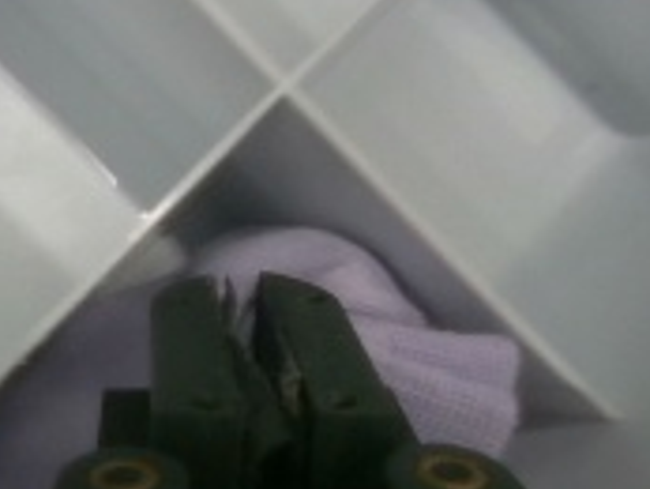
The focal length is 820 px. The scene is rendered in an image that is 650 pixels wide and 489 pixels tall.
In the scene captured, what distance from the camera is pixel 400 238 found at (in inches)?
3.95

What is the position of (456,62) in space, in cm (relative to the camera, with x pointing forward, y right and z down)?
(17.3, 2.5, -3.6)

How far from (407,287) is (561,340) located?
4.9cm

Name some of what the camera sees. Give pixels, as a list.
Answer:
- pale lilac cloth (441,366)

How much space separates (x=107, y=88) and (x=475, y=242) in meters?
0.077

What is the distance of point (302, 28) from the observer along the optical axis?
0.538 ft

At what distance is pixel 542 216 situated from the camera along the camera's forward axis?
17.4 cm

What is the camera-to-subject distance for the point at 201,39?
10.8 centimetres

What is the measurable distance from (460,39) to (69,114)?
3.14 inches

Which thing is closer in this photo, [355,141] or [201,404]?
[201,404]

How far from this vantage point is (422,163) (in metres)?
0.168

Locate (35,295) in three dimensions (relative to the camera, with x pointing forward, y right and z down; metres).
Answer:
(0.141, -0.052, 0.009)

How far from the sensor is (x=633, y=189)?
170 mm

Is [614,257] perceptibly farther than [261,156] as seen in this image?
Yes

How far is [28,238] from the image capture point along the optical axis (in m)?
0.142

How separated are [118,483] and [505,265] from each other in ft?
0.381

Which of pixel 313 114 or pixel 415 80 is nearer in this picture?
pixel 313 114

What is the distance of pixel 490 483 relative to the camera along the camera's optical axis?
0.226 ft
